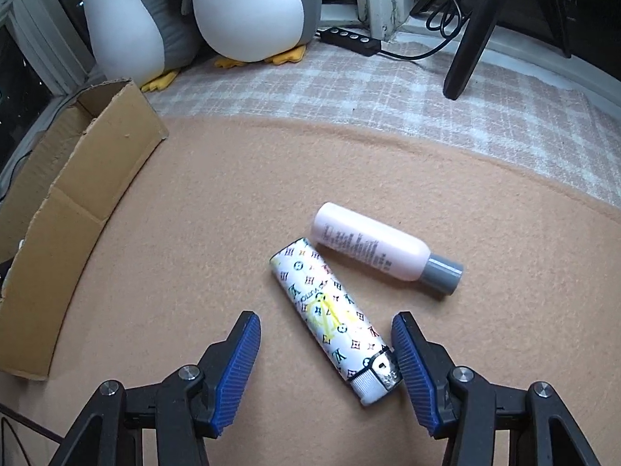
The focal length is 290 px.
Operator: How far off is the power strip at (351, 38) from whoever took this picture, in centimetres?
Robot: approximately 22.9 cm
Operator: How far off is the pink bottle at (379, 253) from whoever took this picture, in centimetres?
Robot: approximately 12.3 cm
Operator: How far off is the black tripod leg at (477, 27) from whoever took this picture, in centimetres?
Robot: approximately 13.7 cm
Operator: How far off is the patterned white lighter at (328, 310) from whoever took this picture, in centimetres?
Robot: approximately 11.8 cm
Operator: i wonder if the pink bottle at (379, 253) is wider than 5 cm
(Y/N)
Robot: N
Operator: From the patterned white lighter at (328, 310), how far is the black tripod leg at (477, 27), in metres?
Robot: approximately 0.208 m
